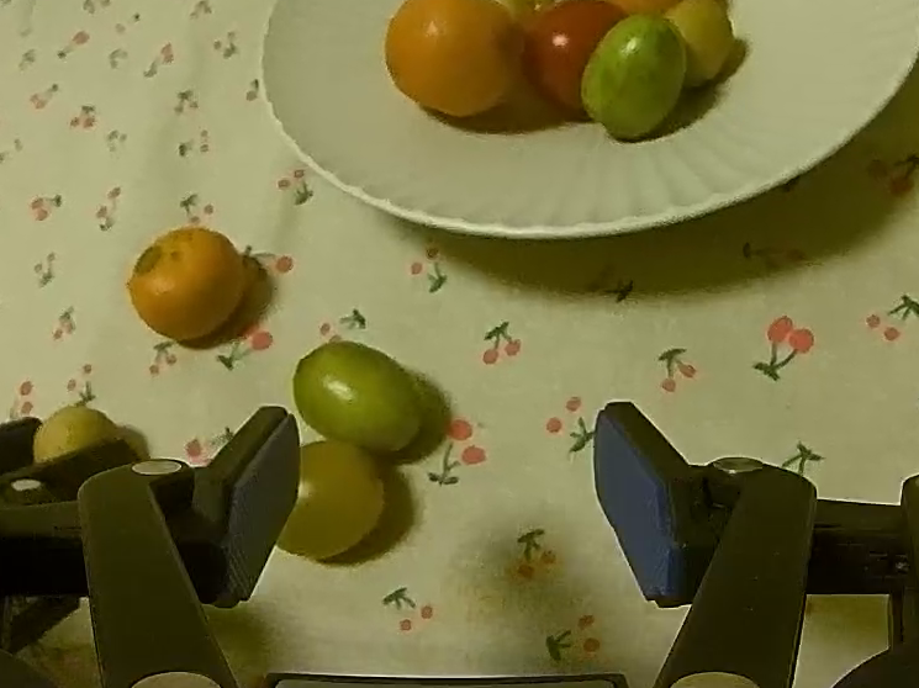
Let's figure out how wide the green fruit near <634, 73> is. (in centimetres) Number only. 2.7
How far off is the orange near <449, 45> from whoever took this picture? (in centimetres) Number only. 25.8
Based on this photo, what's the distance between the yellow-green fruit near <703, 22> and the green fruit near <634, 73>? (in centimetres) Number only. 3.4
I'd like the distance from the camera to the green fruit near <634, 73>. (in centimetres) Number only. 24.6
